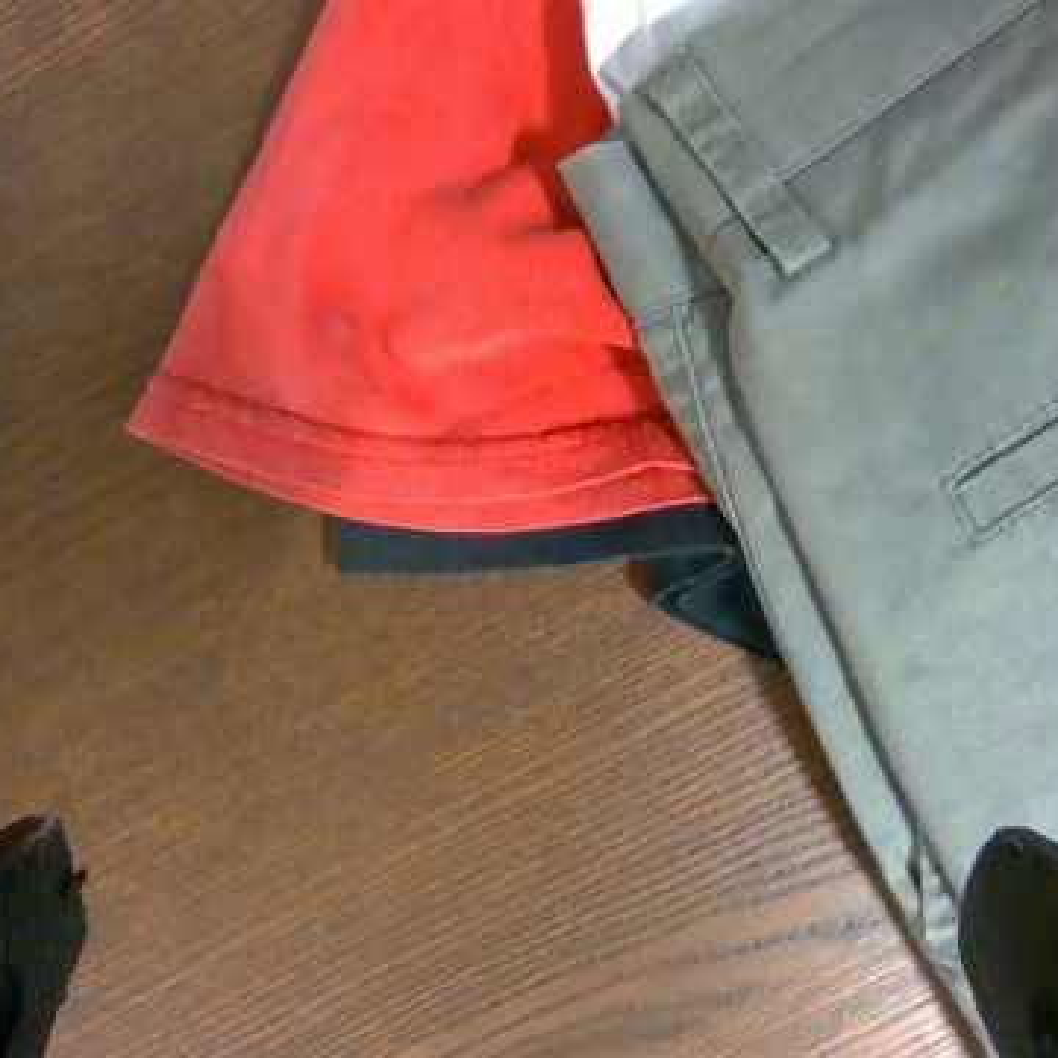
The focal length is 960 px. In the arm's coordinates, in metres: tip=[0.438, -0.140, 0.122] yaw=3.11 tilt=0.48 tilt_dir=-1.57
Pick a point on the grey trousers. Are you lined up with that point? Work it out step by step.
Grey trousers: pixel (1035, 248)
Where the gripper would land: (532, 699)
Offset right in the image: about 0.098 m
Offset up in the image: about 0.093 m
Image right, in the arm's axes = (cos(yaw), sin(yaw)) = (cos(3.11), sin(3.11)) = (-1.000, 0.032)
Image up, in the arm's axes = (-sin(yaw), cos(yaw)) = (-0.032, -1.000)
Move = offset right * image right + offset up * image up = 0.098 * (-1.000, 0.032) + 0.093 * (-0.032, -1.000) = (-0.101, -0.090) m
Target = tip + move = (0.438, -0.140) + (-0.101, -0.090) = (0.337, -0.230) m
Distance to move = sqrt((-0.101)^2 + (-0.090)^2) = 0.135 m
Lined up (within 0.02 m)? 0.135 >= 0.02, so no
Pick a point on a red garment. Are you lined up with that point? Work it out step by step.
Red garment: pixel (401, 380)
Where the gripper would land: (532, 699)
Offset right in the image: about -0.030 m
Offset up in the image: about 0.073 m
Image right, in the arm's axes = (cos(yaw), sin(yaw)) = (cos(3.11), sin(3.11)) = (-1.000, 0.032)
Image up, in the arm's axes = (-sin(yaw), cos(yaw)) = (-0.032, -1.000)
Move = offset right * image right + offset up * image up = -0.030 * (-1.000, 0.032) + 0.073 * (-0.032, -1.000) = (0.028, -0.074) m
Target = tip + move = (0.438, -0.140) + (0.028, -0.074) = (0.466, -0.214) m
Distance to move = sqrt(0.028^2 + (-0.074)^2) = 0.079 m
Lined up (within 0.02 m)? 0.079 >= 0.02, so no
